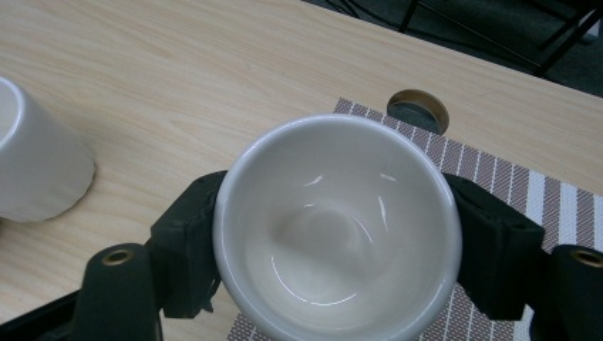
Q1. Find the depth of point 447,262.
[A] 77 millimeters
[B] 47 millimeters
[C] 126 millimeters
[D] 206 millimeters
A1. A

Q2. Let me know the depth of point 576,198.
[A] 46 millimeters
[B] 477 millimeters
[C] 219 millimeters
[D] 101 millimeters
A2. C

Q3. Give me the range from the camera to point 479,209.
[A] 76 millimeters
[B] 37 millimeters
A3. A

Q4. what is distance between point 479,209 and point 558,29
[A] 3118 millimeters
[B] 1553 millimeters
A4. B

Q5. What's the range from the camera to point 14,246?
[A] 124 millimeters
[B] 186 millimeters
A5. B

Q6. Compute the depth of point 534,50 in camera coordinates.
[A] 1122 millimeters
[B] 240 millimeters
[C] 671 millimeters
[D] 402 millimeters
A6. A

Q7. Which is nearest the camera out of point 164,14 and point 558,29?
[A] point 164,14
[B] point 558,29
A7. A

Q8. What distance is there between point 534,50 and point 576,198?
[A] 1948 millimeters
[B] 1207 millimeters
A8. B

